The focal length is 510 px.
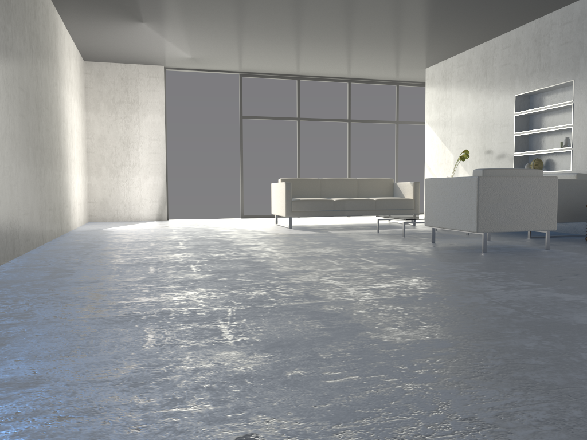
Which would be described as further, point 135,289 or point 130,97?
point 130,97

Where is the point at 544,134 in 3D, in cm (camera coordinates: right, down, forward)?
(308, -105, 622)

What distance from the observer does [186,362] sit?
4.83 feet

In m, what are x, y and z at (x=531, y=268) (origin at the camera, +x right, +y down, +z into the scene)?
(1.47, 0.30, 3.14)

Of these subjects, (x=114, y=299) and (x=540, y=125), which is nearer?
(x=114, y=299)

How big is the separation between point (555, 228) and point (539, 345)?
2852 mm

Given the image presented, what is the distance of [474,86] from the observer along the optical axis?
7214 millimetres

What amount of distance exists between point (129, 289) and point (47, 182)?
294 cm

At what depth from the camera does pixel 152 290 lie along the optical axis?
254cm

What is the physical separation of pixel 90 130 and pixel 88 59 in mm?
1079

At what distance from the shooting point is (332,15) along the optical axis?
5.87 metres

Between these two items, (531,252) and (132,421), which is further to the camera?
(531,252)

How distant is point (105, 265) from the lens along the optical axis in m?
3.38

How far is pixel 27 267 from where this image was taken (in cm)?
329

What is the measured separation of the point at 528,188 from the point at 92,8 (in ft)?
15.9

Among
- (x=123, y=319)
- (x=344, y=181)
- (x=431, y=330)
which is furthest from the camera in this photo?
(x=344, y=181)

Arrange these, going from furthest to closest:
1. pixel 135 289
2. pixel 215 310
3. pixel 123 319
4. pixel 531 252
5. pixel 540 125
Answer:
pixel 540 125
pixel 531 252
pixel 135 289
pixel 215 310
pixel 123 319

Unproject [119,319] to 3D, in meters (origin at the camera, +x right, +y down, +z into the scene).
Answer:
(-0.67, 0.39, 1.96)

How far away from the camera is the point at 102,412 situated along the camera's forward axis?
3.74ft

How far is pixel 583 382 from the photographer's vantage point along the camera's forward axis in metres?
1.31

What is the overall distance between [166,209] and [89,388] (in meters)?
7.25

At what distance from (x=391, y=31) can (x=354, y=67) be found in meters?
1.96

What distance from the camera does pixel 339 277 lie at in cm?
289
